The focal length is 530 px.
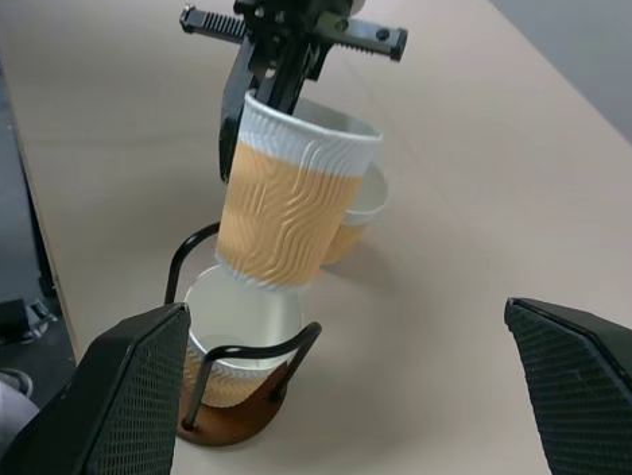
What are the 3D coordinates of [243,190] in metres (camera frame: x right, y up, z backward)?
(-0.033, 0.021, -0.242)

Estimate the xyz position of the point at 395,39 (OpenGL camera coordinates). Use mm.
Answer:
(36, 91, -247)

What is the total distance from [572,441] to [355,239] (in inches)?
14.16

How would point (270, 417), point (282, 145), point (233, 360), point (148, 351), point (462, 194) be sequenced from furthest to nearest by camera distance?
point (462, 194) → point (270, 417) → point (233, 360) → point (282, 145) → point (148, 351)

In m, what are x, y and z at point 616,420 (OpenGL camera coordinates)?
(0.040, -0.024, -0.071)

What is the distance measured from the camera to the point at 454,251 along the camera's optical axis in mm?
523

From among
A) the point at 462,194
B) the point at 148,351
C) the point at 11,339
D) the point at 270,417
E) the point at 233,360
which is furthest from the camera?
the point at 11,339

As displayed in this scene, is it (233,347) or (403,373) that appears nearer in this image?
(233,347)

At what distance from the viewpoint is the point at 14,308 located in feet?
3.204

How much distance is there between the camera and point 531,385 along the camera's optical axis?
0.097m

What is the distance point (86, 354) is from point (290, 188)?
0.163 metres

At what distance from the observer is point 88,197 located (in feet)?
1.402

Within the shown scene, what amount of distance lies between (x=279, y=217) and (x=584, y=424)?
175 mm

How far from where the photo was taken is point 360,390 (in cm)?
40.0

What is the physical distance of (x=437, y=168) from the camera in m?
0.592

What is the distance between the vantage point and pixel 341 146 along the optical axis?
22.5 centimetres

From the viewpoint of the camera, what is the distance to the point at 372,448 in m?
0.377

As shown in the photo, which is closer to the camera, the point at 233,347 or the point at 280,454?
the point at 233,347

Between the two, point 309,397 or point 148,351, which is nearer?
point 148,351

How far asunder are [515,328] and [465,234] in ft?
1.487

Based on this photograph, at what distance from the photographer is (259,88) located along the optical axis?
273 millimetres

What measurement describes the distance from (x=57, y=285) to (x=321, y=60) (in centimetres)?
25.2
